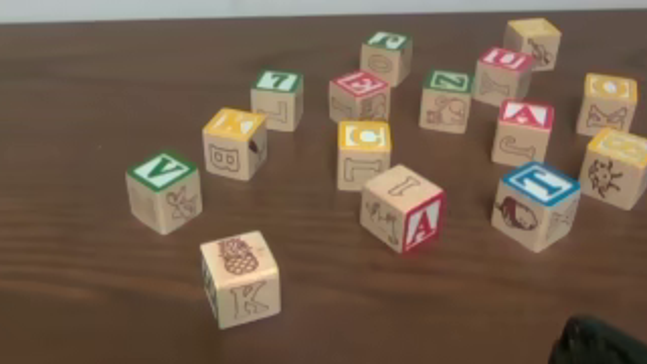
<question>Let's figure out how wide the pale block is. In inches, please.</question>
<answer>1.3 inches</answer>
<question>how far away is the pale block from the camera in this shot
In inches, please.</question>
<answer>11.5 inches</answer>
